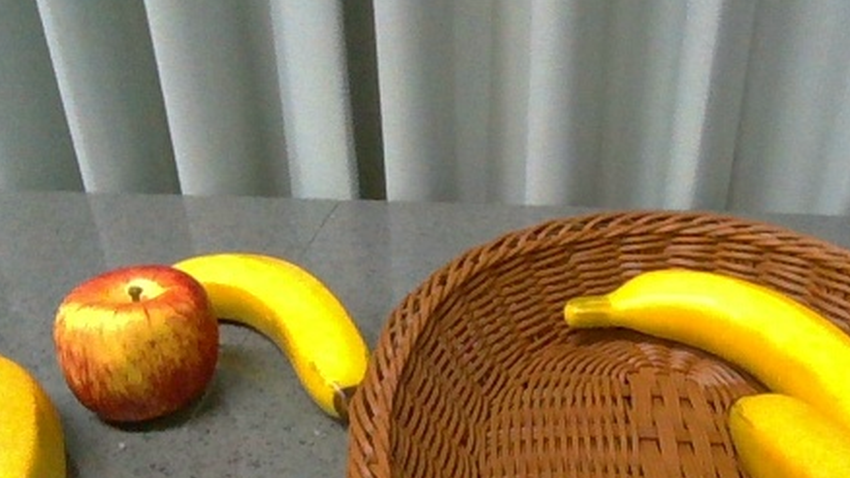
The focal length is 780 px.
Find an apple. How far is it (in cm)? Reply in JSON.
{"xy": [138, 327], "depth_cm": 34.4}
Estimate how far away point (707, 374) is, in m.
0.389
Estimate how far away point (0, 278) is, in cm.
50.8
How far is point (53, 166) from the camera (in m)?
0.670
